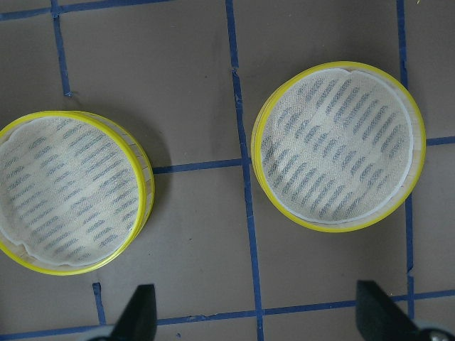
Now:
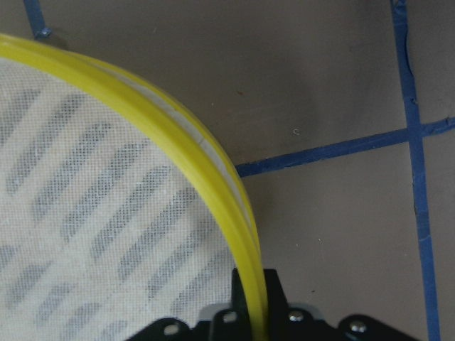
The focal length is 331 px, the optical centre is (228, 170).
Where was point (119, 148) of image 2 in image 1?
[92, 150]
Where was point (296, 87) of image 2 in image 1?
[187, 132]
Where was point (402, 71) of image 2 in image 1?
[239, 130]
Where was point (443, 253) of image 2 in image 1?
[260, 226]
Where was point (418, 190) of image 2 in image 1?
[246, 190]
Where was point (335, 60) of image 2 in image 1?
[206, 122]
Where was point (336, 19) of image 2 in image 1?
[208, 103]
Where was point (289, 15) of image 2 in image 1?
[186, 99]
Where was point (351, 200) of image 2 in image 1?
[212, 192]
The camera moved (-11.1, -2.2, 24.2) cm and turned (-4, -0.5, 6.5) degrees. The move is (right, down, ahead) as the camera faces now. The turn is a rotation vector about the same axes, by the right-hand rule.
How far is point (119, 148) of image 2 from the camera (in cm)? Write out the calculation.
In image 1: (92, 150)
Lens distortion: small
With the camera's turn undone = (92, 150) rotated by (4, 0.5, -6.5) degrees = (92, 142)
Shift in x = 92 - 119 = -27 px
Pixels from centre = 92 - 228 = -136 px
Depth = (focal length * move right - pixels from centre * move ahead) / shift = (331 * (-11.1) - (-136) * 24.2) / (-27) = (-3674.1 - (-3291.2)) / (-27) = -382.9 / (-27) = 14.2 cm
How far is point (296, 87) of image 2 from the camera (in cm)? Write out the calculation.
In image 1: (187, 132)
Lens distortion: small
With the camera's turn undone = (187, 132) rotated by (4, 0.5, -6.5) degrees = (184, 113)
Shift in x = 184 - 296 = -112 px
Pixels from centre = 184 - 228 = -44 px
Depth = (focal length * move right - pixels from centre * move ahead) / shift = (331 * (-11.1) - (-44) * 24.2) / (-112) = (-3674.1 - (-1064.8)) / (-112) = -2609.3 / (-112) = 23.3 cm
